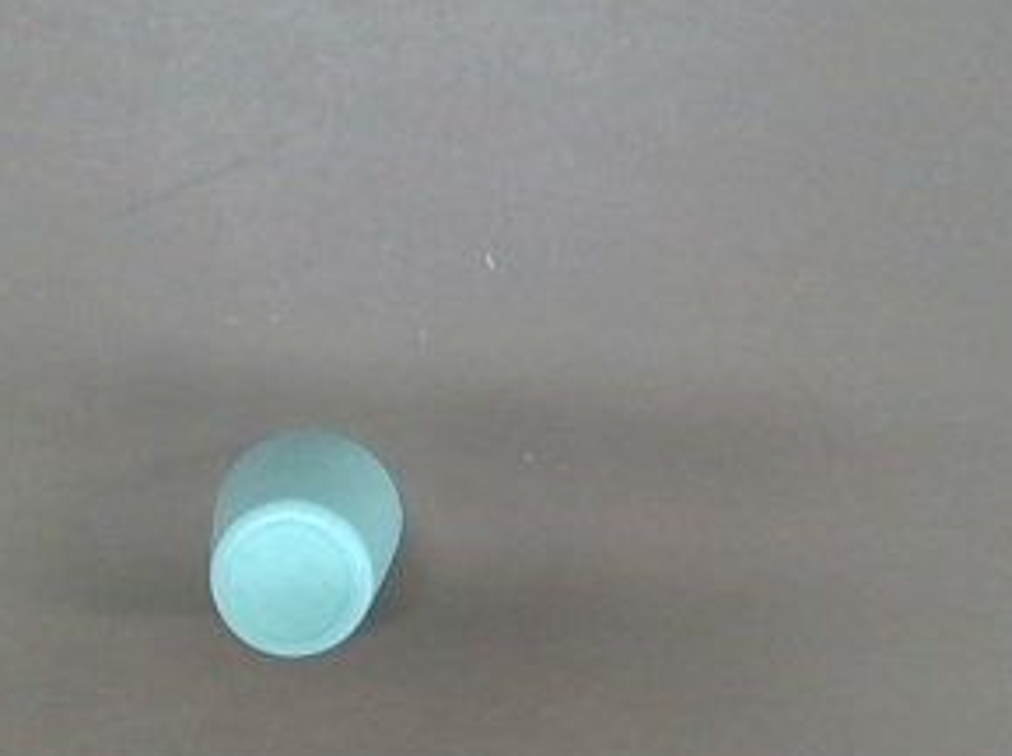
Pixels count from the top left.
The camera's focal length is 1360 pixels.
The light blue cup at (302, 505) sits 47 cm from the camera.
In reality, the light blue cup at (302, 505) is 7 cm wide.
